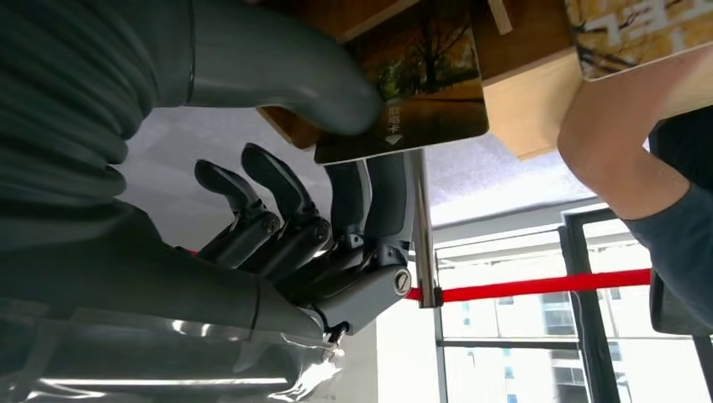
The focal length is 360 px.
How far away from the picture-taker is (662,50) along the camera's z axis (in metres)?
0.069

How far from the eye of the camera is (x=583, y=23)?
0.074 m

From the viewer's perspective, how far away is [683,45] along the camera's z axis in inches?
2.68

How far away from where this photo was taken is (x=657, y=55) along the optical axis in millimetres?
70

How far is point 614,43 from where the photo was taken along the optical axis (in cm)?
7.2

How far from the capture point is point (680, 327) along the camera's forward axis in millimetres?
515

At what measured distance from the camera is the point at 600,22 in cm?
7.2
